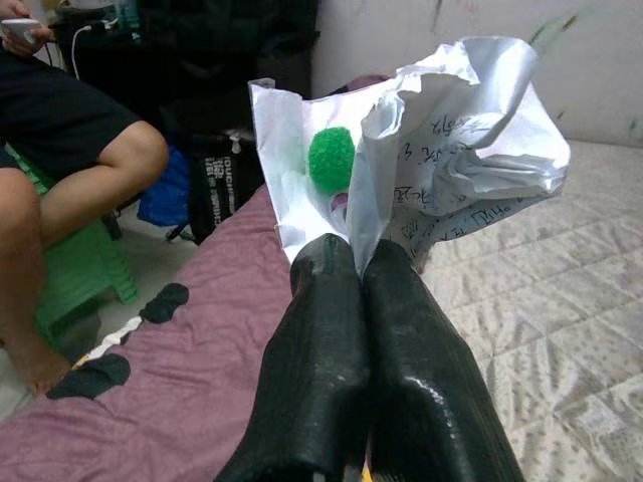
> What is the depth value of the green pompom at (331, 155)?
approx. 0.12m
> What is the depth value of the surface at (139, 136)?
approx. 0.91m
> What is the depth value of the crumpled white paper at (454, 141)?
approx. 0.10m
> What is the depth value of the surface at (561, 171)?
approx. 0.11m
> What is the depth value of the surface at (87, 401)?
approx. 0.48m
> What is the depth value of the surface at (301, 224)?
approx. 0.11m
